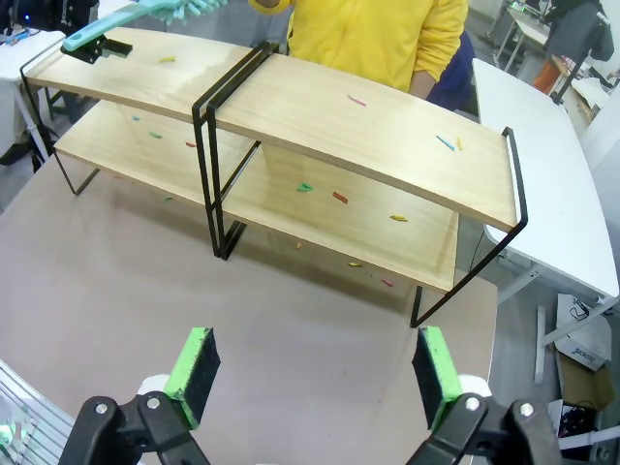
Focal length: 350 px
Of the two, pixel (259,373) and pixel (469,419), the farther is pixel (259,373).
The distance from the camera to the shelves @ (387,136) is 41.7 centimeters.
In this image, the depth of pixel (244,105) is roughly 40.8 centimeters.
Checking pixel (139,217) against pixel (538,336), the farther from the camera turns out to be pixel (538,336).
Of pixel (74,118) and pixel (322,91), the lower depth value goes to pixel (322,91).
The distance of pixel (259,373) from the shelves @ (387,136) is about 42.9 centimeters.
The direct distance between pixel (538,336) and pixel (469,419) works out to 185.6 centimeters.
